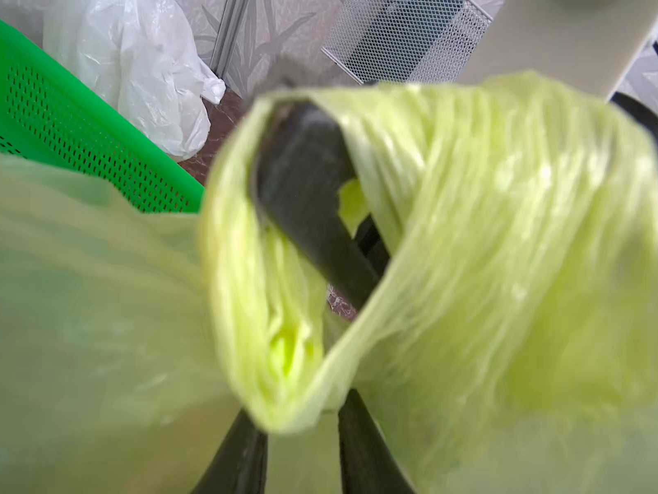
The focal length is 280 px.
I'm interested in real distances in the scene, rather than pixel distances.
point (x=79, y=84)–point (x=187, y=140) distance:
113 millimeters
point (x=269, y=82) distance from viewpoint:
711 millimeters
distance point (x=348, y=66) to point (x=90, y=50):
413 millimeters
